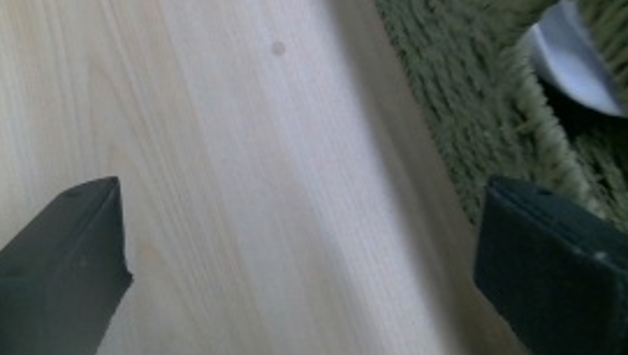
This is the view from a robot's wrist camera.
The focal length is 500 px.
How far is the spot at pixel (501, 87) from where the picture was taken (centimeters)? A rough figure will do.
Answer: 15 centimeters.
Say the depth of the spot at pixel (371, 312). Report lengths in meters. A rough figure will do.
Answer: 0.20 meters.
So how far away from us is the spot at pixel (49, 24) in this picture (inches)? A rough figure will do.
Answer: 8 inches.
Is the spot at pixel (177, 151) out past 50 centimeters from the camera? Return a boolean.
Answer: False
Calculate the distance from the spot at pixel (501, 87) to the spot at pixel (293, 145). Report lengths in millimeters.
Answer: 86 millimeters.
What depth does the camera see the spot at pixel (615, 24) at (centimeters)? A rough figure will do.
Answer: 10 centimeters.
